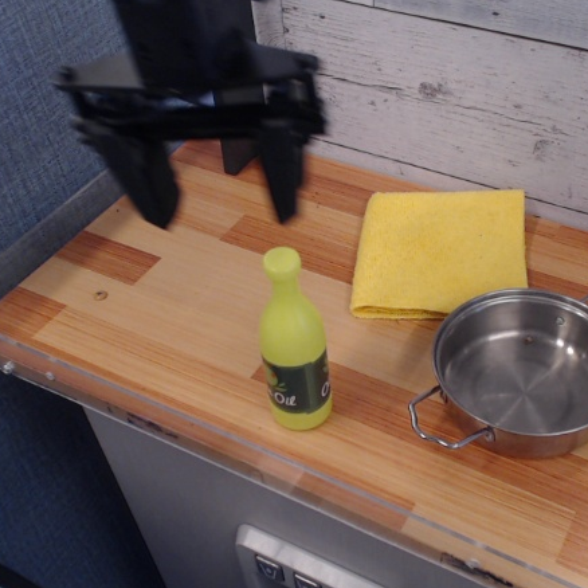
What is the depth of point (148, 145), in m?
0.334
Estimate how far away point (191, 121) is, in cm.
31.7
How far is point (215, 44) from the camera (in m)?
0.298
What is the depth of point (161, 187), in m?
0.348
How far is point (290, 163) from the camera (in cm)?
31.8
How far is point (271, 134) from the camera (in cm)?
30.8
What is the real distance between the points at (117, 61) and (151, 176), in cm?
4.6
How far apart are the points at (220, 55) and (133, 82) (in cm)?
3.4
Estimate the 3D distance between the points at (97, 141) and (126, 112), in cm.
1.8
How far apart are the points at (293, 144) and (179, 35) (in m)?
0.056
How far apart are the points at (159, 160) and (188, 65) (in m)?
0.064
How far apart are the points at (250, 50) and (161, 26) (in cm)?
4.0
